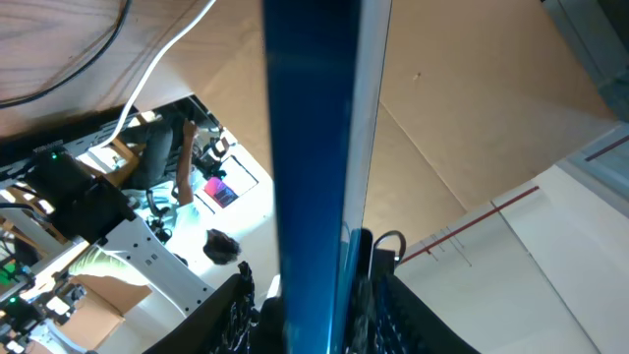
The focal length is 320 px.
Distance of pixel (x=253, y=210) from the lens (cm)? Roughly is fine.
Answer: About 341 cm.
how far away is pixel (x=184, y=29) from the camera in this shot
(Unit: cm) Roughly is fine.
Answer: Roughly 47 cm.
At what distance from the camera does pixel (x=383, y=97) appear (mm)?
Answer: Maybe 866 mm.
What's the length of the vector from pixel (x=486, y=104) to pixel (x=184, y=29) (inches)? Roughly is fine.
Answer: Roughly 28 in in a straight line.
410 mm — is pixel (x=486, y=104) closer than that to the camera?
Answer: No
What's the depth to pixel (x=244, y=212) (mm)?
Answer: 3397 mm.
